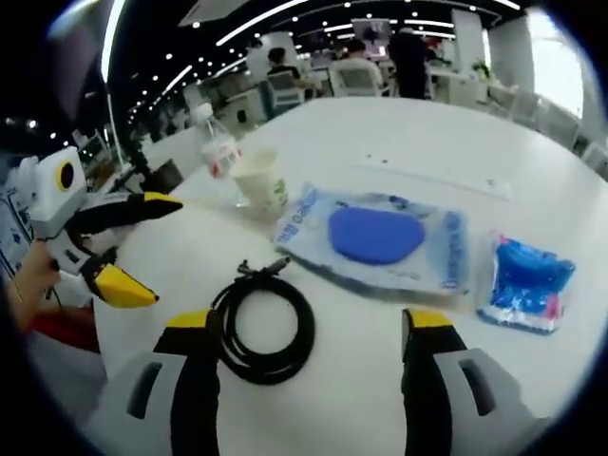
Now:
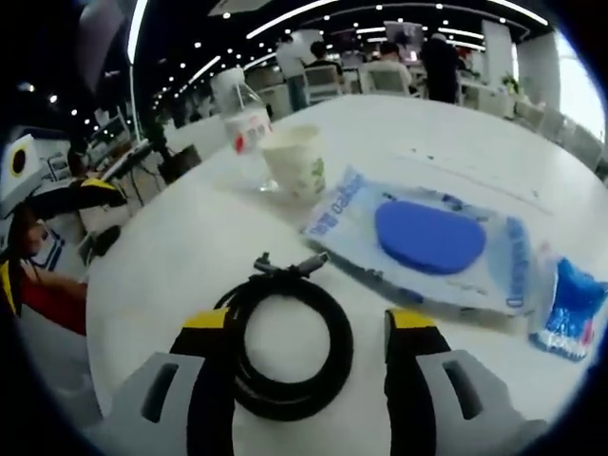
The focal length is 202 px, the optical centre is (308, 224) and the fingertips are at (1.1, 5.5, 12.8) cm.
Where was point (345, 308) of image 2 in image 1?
[307, 296]
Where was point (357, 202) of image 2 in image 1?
[314, 213]
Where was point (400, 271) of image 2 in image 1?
[347, 265]
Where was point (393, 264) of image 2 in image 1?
[342, 260]
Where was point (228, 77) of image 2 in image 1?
[200, 112]
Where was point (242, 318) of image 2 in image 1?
[232, 311]
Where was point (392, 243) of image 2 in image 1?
[341, 244]
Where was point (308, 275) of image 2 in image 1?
[277, 274]
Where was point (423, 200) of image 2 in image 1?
[371, 204]
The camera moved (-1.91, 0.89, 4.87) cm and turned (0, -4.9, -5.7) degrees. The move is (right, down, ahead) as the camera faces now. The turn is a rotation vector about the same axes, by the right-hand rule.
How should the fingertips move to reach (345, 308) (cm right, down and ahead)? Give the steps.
In image 1: (307, 296)
Lens distortion: too large to triangulate
Depth by eye ≈ 13.5 cm
Right of the camera ≈ 2.7 cm
Down from the camera ≈ 6.1 cm
From the fingertips = (right, down, depth) - fingertips = (2.7, 6.1, 13.5) - (1.1, 5.5, 12.8) = (1.6, 0.6, 0.7) cm
Would closing now pinch that exact spot? maybe
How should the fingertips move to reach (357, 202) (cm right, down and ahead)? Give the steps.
In image 1: (314, 213)
Lens distortion: small
Corrected for the turn = (314, 213) rotated by (0, 4.9, 5.7) degrees = (332, 214)
Shift in x = 332 - 357 = -25 px
Pixels from centre = 332 - 308 = 24 px
Depth = (focal length · move right - pixels from centre · move ahead) / shift = (202 · (-1.91) - 24 · 4.87) / (-25) = (-385.82 - 116.88) / (-25) = -502.7 / (-25) = 20.1 cm
Right of the camera = (x - centre x) · depth / focal length = (357 - 308) · 20.1 / 202 = 4.9 cm
Down from the camera = (y - centre y) · depth / focal length = (202 - 224) · 20.1 / 202 = -2.2 cm
From the fingertips = (right, down, depth) - fingertips = (4.9, -2.2, 20.1) - (1.1, 5.5, 12.8) = (3.8, -7.7, 7.3) cm
Would closing now pinch that exact spot? no
